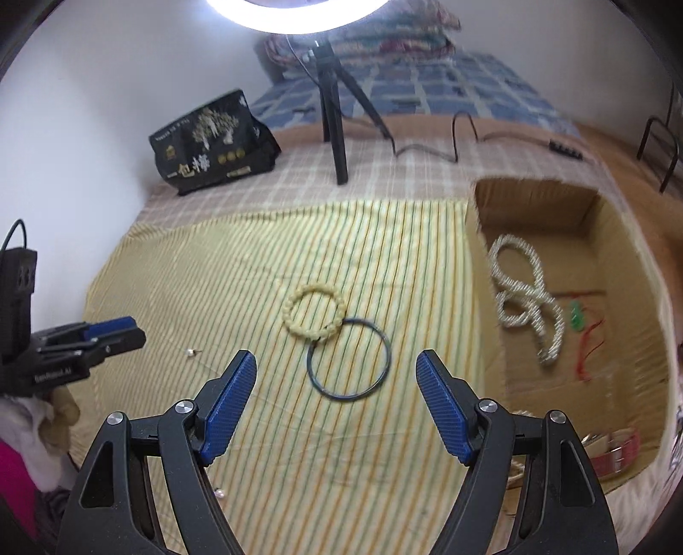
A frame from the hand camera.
As far as I can tell, pixel (x=133, y=190) is 0.46 m from the camera.
Relative to pixel (x=555, y=344), pixel (x=324, y=260) is further back by 0.11 m.
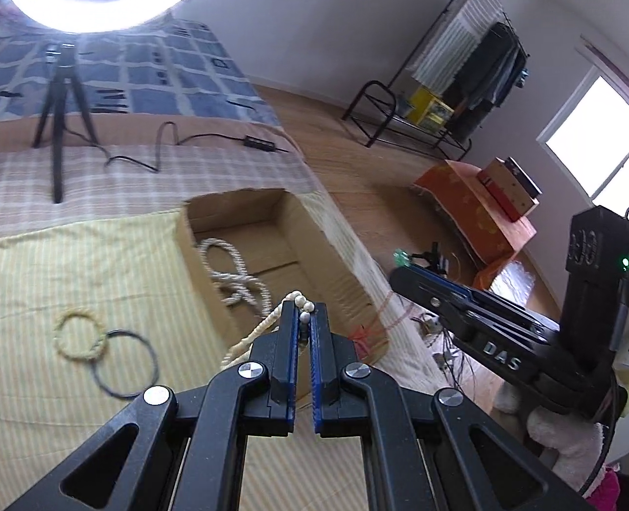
As far as I can tell, pixel (x=349, y=118) is 2.01 m from the camera.
Relative to pixel (x=362, y=335), pixel (x=367, y=287) is further back by 0.10 m.
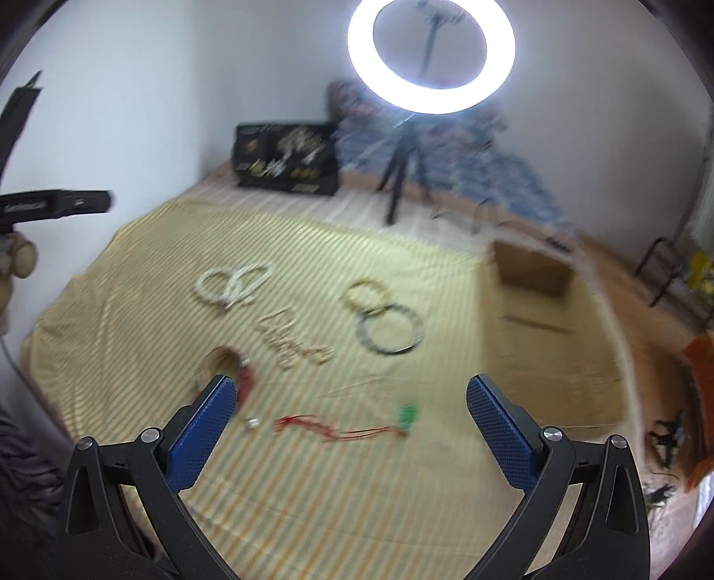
As far as I can tell, pixel (x=404, y=95) is 0.36 m from the camera.
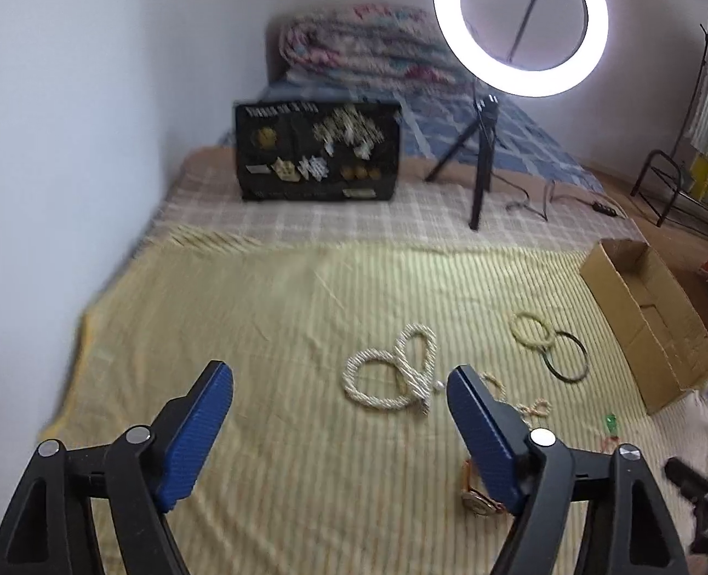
As far as I can tell, pixel (x=576, y=447) is 0.26 m from the camera.
